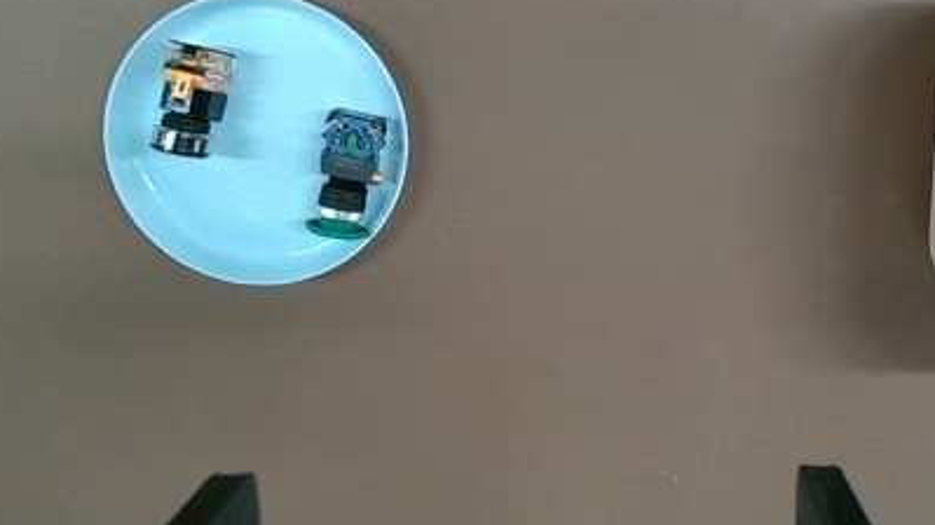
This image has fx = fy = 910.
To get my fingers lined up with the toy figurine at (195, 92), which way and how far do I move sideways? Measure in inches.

8.8 left

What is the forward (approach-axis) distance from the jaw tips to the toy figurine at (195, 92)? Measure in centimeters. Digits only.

37.8

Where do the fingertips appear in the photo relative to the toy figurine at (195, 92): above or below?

below

